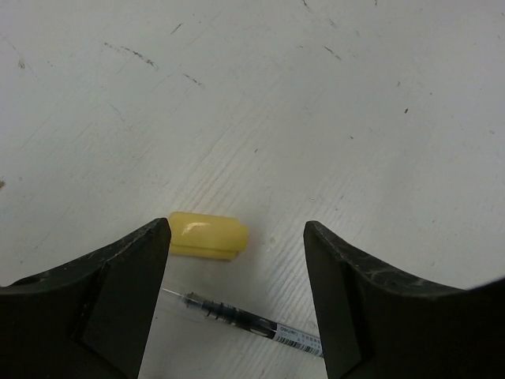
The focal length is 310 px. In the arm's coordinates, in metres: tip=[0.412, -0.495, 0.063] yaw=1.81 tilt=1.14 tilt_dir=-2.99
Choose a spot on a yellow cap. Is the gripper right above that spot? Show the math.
Yellow cap: pixel (206, 236)
Where the gripper would land: (229, 232)
Offset right in the picture: about -0.012 m
Offset up in the picture: about -0.002 m
Picture right, in the arm's axes = (cos(yaw), sin(yaw)) = (cos(1.81), sin(1.81)) = (-0.237, 0.972)
Picture up, in the arm's axes = (-sin(yaw), cos(yaw)) = (-0.972, -0.237)
Move = offset right * picture right + offset up * picture up = -0.012 * (-0.237, 0.972) + (-0.002) * (-0.972, -0.237) = (0.005, -0.011) m
New position = tip + move = (0.412, -0.495) + (0.005, -0.011) = (0.417, -0.506) m
Length of the move = sqrt(0.005^2 + (-0.011)^2) = 0.012 m
Lined up (within 0.02 m)? 0.012 < 0.02, so yes
